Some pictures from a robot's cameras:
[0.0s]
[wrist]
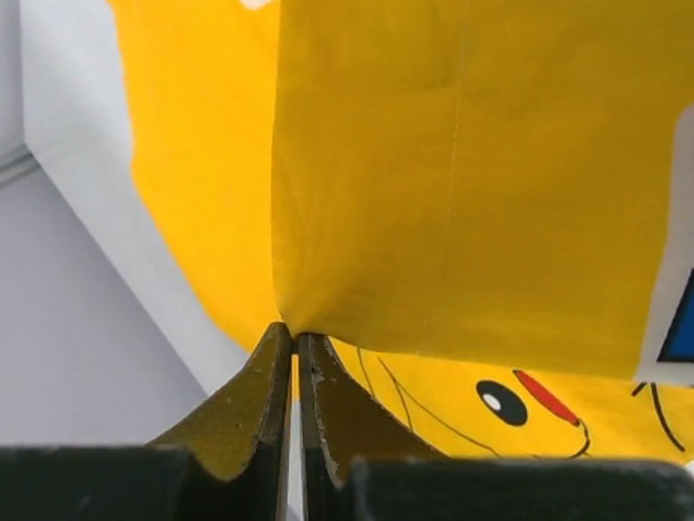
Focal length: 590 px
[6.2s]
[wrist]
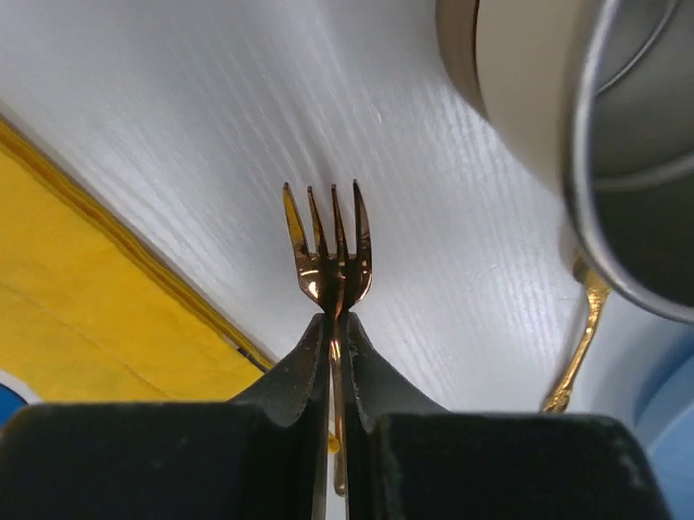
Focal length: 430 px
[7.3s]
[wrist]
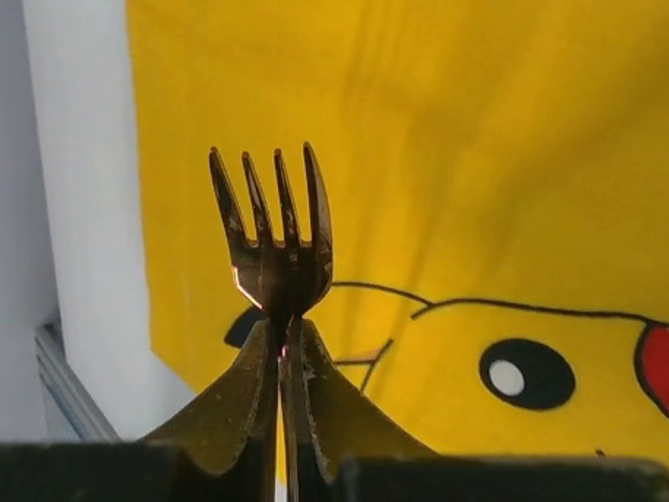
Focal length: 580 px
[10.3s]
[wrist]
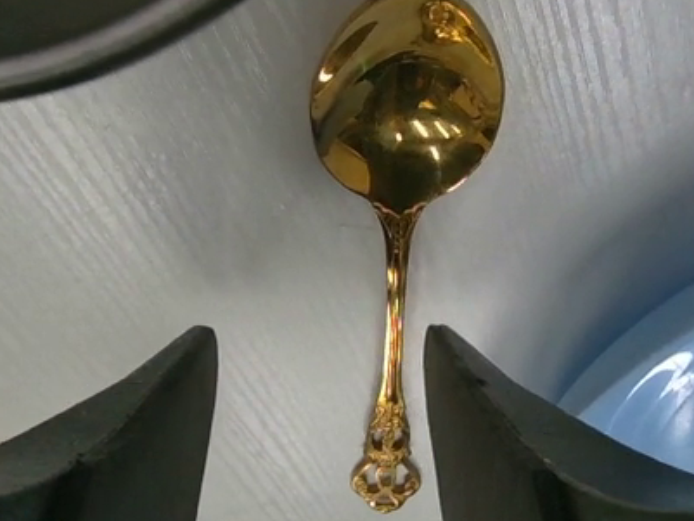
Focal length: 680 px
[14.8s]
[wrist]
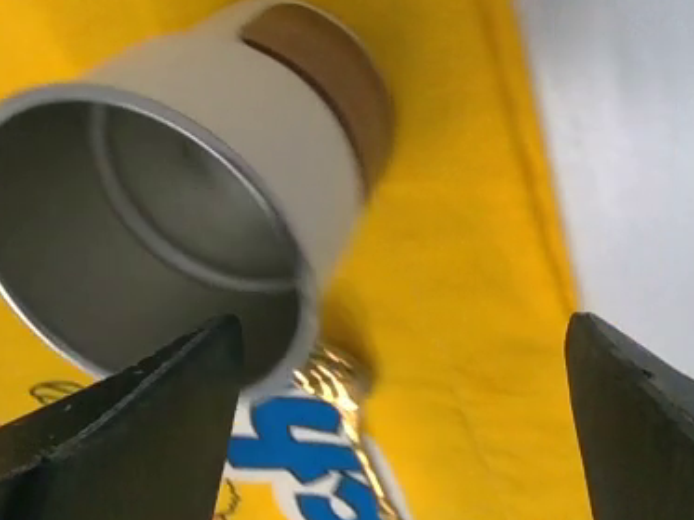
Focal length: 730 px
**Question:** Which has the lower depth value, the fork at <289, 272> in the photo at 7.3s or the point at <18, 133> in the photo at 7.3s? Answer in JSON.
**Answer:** {"result": "fork at <289, 272> in the photo at 7.3s"}

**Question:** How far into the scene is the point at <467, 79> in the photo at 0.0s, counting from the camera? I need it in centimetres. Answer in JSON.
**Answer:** {"result_cm": 16.0}

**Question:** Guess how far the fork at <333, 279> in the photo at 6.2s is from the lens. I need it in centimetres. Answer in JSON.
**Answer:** {"result_cm": 14.0}

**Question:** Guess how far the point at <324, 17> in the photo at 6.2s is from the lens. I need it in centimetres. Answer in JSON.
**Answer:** {"result_cm": 10.4}

